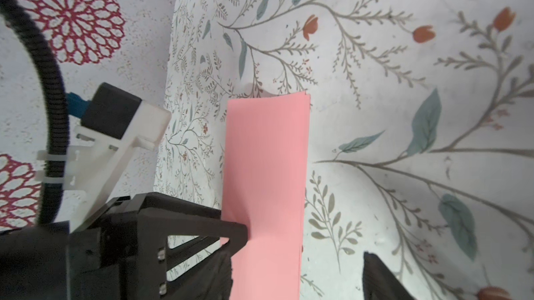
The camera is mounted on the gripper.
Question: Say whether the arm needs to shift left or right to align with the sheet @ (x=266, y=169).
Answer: left

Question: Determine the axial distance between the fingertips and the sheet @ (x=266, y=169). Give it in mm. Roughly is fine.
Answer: about 91 mm

